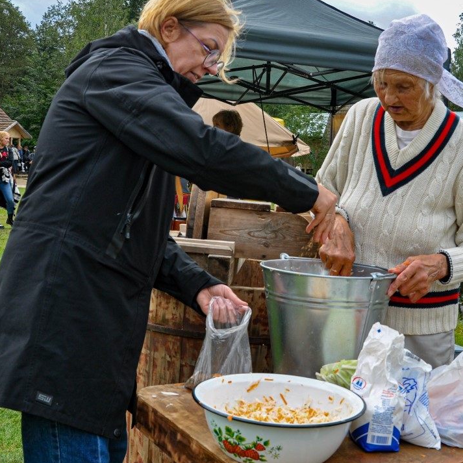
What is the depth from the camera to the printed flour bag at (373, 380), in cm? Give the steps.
Edge pixels: (378, 323), (376, 451)
True size across the line of sight ≈ 29.4 cm
Size in the image = √((378 − 376)² + (451 − 323)²) = 128 px
Focal length ≈ 610 px
Distance = focal length × true size / size in the image = 610 × 29.4 / 128 = 140.1 cm
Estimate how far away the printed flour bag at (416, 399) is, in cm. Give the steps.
Edge pixels: (418, 356), (420, 446)
True size across the line of sight ≈ 21.1 cm
Size in the image = √((420 − 418)² + (446 − 356)²) = 90 px
Distance = focal length × true size / size in the image = 610 × 21.1 / 90 = 143.0 cm
